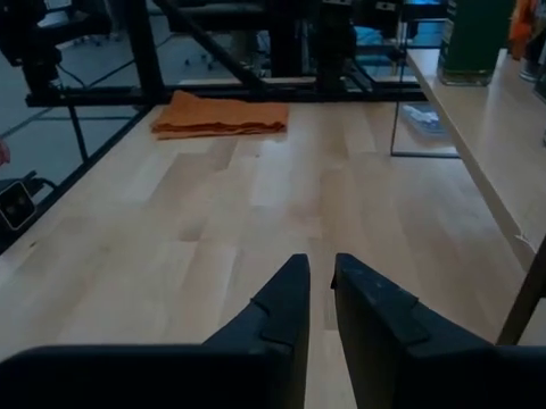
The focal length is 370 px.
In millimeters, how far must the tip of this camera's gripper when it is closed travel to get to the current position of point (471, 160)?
160

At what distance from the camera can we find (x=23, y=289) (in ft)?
1.14

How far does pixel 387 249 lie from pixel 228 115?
413 mm

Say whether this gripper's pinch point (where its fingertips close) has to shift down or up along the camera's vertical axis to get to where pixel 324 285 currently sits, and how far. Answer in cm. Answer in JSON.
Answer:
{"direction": "down", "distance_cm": 5.4}

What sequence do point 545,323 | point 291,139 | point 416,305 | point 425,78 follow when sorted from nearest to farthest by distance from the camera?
1. point 416,305
2. point 545,323
3. point 425,78
4. point 291,139

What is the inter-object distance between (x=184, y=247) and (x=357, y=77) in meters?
0.52

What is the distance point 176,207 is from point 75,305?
16.0cm

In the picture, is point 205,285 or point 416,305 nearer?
point 416,305

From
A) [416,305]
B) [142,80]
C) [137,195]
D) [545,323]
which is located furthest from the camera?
[142,80]

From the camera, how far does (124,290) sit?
34.2 cm

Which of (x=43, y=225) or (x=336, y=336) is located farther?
(x=43, y=225)

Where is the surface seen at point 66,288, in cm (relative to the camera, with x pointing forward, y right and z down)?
(34.7, -19.2, 7.8)

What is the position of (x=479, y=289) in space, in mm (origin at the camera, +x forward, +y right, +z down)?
(319, 183, 75)

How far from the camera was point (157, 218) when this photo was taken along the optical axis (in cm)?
43.3

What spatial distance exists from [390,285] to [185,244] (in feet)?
1.10

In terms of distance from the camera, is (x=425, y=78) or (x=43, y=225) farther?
(x=43, y=225)

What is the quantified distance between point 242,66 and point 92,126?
34.1 cm

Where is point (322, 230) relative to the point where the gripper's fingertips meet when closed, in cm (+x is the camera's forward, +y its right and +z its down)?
(29.2, 4.0, 0.9)

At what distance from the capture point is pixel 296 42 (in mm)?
1012

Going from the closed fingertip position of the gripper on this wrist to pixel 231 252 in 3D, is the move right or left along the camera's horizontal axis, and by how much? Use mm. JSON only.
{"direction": "left", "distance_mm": 57}

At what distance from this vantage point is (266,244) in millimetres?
386

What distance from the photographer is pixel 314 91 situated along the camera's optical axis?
757 millimetres

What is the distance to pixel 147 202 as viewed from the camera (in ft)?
1.52

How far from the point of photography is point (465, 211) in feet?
1.37

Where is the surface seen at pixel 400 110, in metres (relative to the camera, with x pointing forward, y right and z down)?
(0.689, 0.242, -0.177)

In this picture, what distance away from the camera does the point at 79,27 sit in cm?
86.4

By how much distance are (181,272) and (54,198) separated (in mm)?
240
